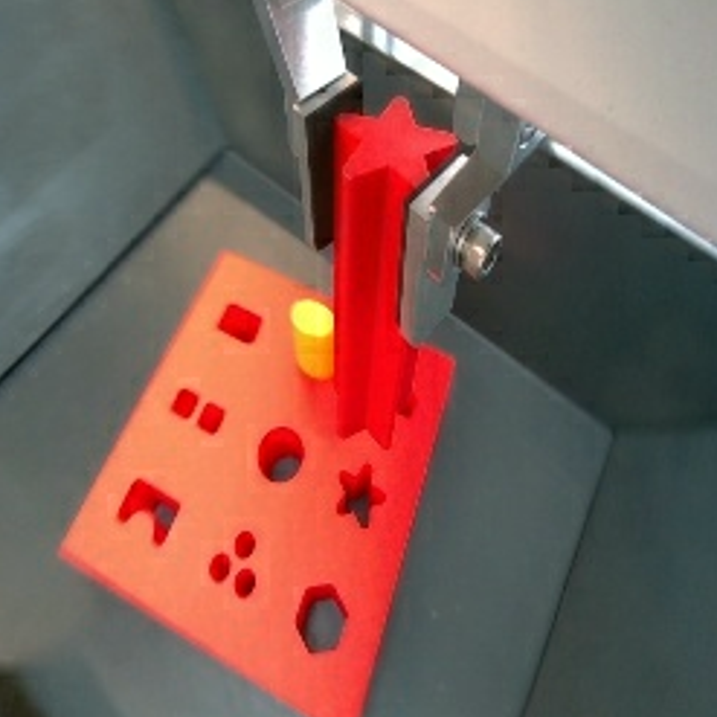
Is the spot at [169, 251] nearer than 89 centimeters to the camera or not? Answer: Yep
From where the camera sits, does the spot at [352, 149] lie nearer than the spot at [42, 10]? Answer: Yep
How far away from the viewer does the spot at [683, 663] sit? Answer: 29.0 centimeters
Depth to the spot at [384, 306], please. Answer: 14.9 centimeters
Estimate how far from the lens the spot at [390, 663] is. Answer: 34.7 centimeters
